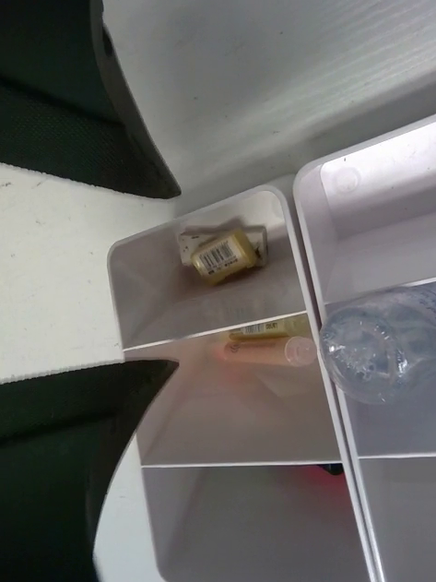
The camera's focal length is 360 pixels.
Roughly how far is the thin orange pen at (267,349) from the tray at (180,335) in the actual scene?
about 4.0 cm
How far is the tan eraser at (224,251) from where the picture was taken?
about 21.8 cm
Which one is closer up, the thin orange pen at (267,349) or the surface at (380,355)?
the surface at (380,355)
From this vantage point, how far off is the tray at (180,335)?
about 16.4 cm
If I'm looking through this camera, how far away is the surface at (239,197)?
about 15.2 cm
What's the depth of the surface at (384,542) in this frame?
about 12.8 cm
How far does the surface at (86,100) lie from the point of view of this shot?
about 7.1 cm
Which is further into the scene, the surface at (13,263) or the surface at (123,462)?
the surface at (123,462)
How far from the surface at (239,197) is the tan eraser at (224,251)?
about 6.8 cm
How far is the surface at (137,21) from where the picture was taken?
about 20.2 cm
